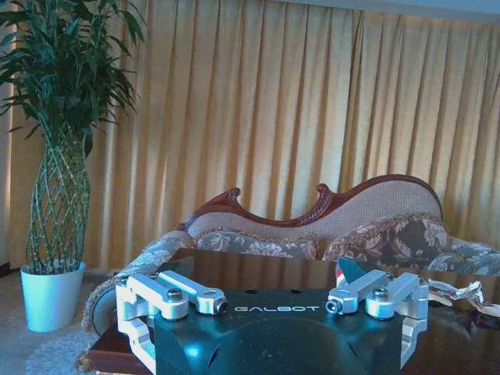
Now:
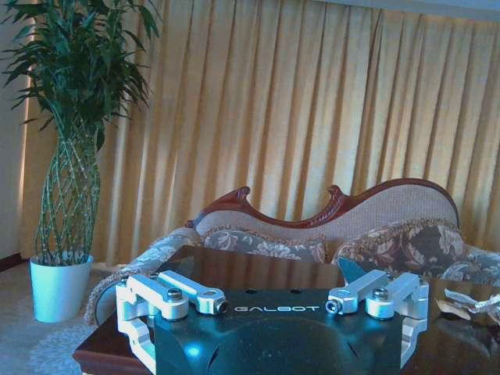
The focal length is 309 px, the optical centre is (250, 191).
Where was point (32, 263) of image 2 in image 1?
[23, 273]
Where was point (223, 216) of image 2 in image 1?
[214, 218]
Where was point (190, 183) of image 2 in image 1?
[180, 187]
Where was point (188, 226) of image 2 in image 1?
[180, 230]
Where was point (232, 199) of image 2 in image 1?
[223, 201]
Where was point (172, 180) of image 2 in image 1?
[162, 184]
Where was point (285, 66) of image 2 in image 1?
[270, 68]
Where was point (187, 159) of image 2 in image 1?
[176, 163]
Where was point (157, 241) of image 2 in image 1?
[150, 245]
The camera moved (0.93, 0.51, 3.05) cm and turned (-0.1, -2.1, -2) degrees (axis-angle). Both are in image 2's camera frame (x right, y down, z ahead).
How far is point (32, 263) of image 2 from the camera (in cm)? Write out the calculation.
Match in image 1: (23, 273)
Lens distortion: small
Corrected for the turn = (23, 273) rotated by (0.1, 2.1, 2) degrees = (37, 263)
Disparity in x = 37 - 32 = 5 px, too small to triangulate
Depth ≈ 172.0 cm
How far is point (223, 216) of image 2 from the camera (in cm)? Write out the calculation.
Match in image 1: (214, 218)
Lens distortion: small
Corrected for the turn = (214, 218) rotated by (0.1, 2.1, 2) degrees = (225, 216)
Disparity in x = 225 - 223 = 2 px, too small to triangulate
Depth ≈ 188.8 cm
